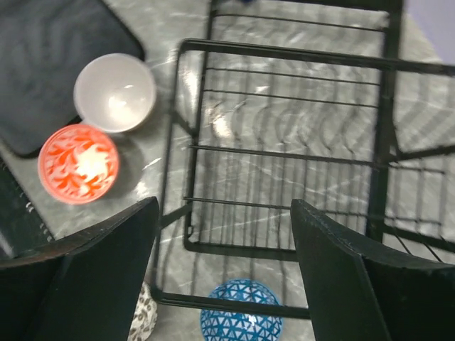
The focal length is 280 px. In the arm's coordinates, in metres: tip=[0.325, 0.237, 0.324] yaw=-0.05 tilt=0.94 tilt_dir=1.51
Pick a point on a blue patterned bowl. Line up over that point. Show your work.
Blue patterned bowl: at (225, 326)
Spot straight below the gripper: (228, 192)
Error right in the image ≈ -0.003 m
Error up in the image ≈ -0.194 m
Image right, in the arm's axes = (cos(yaw), sin(yaw)) = (cos(-0.05), sin(-0.05)) = (0.999, -0.050)
Image up, in the arm's axes = (-sin(yaw), cos(yaw)) = (0.050, 0.999)
Move = error right × image right + error up × image up = -0.003 × (0.999, -0.050) + (-0.194) × (0.050, 0.999) = (-0.013, -0.194) m
New position = tip + move = (0.325, 0.237) + (-0.013, -0.194) = (0.312, 0.043) m
Distance to move = √((-0.013)² + (-0.194)²) = 0.194 m
Lined up before moving (within 0.02 m)? 0.194 ≥ 0.02, so no
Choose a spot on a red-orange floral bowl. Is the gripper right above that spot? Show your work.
Red-orange floral bowl: at (78, 159)
Spot straight below the gripper: (228, 192)
Error right in the image ≈ -0.239 m
Error up in the image ≈ 0.051 m
Image right, in the arm's axes = (cos(yaw), sin(yaw)) = (cos(-0.05), sin(-0.05)) = (0.999, -0.050)
Image up, in the arm's axes = (-sin(yaw), cos(yaw)) = (0.050, 0.999)
Move = error right × image right + error up × image up = -0.239 × (0.999, -0.050) + 0.051 × (0.050, 0.999) = (-0.236, 0.063) m
New position = tip + move = (0.325, 0.237) + (-0.236, 0.063) = (0.089, 0.300) m
Distance to move = √((-0.236)² + 0.063²) = 0.244 m
Lined up (within 0.02 m)? 0.244 ≥ 0.02, so no
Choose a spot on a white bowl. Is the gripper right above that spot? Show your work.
White bowl: at (114, 94)
Spot straight below the gripper: (228, 192)
Error right in the image ≈ -0.186 m
Error up in the image ≈ 0.158 m
Image right, in the arm's axes = (cos(yaw), sin(yaw)) = (cos(-0.05), sin(-0.05)) = (0.999, -0.050)
Image up, in the arm's axes = (-sin(yaw), cos(yaw)) = (0.050, 0.999)
Move = error right × image right + error up × image up = -0.186 × (0.999, -0.050) + 0.158 × (0.050, 0.999) = (-0.178, 0.167) m
New position = tip + move = (0.325, 0.237) + (-0.178, 0.167) = (0.147, 0.404) m
Distance to move = √((-0.178)² + 0.167²) = 0.244 m
Lined up (within 0.02 m)? 0.244 ≥ 0.02, so no
